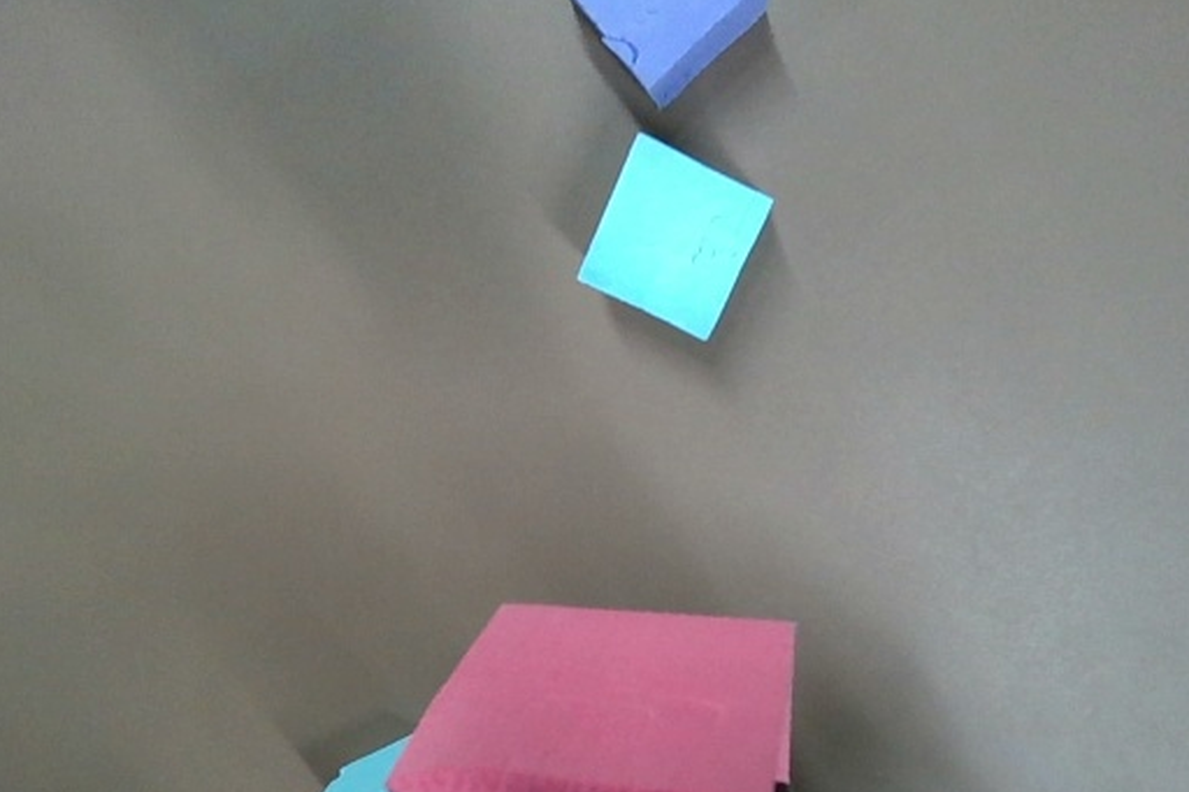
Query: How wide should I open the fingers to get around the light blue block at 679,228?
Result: 5.7 centimeters
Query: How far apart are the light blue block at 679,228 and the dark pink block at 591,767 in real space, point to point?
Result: 27.2 centimeters
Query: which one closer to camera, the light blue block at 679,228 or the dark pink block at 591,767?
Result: the dark pink block
